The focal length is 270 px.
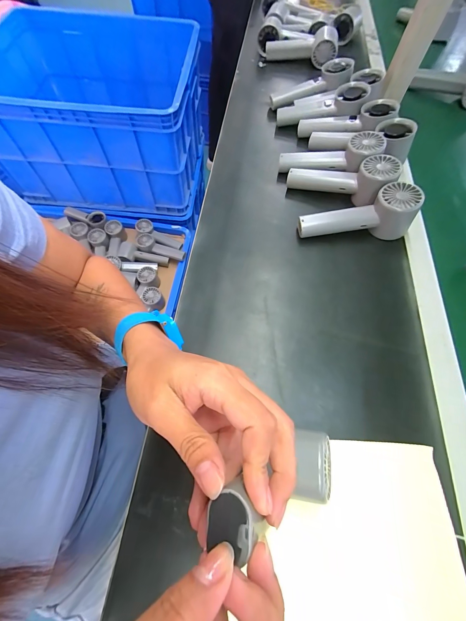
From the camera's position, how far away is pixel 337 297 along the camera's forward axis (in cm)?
36.4

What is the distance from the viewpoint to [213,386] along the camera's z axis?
153 millimetres

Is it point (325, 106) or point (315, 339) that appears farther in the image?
point (325, 106)

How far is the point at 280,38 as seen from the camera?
0.649 meters

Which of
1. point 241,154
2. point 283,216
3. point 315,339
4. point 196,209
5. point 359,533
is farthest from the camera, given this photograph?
point 196,209

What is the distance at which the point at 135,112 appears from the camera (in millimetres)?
658

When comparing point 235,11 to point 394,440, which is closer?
point 394,440

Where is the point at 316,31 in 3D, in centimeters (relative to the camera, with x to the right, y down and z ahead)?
(19.4, -64.8, 63.6)

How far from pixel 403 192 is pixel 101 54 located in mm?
1145

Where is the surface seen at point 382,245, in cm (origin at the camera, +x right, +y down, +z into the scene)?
(21.8, -9.5, 40.0)

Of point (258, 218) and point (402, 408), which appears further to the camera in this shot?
point (258, 218)

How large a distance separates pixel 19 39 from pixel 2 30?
0.102 metres

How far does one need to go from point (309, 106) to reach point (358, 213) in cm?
28.3

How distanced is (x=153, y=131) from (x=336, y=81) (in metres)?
0.436

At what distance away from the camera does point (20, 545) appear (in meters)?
0.155

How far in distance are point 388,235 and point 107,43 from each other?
114.1cm

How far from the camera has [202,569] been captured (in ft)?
0.378

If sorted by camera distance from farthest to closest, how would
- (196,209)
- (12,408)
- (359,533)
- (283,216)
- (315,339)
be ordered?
(196,209) → (283,216) → (315,339) → (359,533) → (12,408)

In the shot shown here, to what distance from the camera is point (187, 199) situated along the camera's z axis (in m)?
0.966

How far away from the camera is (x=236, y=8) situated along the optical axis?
2.797 ft

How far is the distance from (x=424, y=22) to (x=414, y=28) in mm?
17

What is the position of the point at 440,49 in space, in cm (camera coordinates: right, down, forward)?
(56.7, -71.5, 74.9)

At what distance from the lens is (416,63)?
1.552 ft
